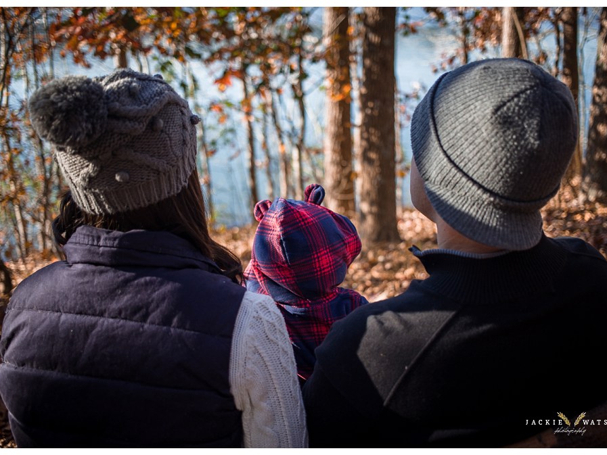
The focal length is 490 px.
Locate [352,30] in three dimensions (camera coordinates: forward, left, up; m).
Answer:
(6.72, -0.68, 2.69)

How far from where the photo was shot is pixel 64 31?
5.55 m

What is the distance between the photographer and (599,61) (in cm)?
647

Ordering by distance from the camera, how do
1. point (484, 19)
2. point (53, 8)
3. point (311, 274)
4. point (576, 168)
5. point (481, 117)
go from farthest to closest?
point (484, 19) > point (576, 168) > point (53, 8) > point (311, 274) > point (481, 117)

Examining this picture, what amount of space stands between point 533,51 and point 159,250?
51.0ft

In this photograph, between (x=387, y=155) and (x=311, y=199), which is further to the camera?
(x=387, y=155)

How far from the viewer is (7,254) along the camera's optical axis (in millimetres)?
4874

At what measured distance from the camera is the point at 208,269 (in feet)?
4.85

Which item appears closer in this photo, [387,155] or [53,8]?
[53,8]

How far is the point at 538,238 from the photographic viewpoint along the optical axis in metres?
1.24

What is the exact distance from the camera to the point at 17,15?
4.35 m

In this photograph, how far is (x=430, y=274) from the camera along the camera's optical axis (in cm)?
134

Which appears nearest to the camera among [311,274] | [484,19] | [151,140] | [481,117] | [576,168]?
[481,117]

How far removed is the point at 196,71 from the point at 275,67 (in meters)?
4.53

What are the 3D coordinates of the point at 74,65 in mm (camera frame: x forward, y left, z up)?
(7533, 3493, 2481)

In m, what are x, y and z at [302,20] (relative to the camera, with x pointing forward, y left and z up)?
(7.09, 0.02, 2.99)

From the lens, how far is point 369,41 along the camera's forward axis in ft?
19.6

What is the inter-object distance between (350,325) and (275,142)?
14201mm

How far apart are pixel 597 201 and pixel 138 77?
6814 mm

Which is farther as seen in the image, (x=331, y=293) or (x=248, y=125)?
(x=248, y=125)

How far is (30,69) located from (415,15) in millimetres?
6527

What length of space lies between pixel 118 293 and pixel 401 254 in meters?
4.99

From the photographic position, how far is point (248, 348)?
131 cm
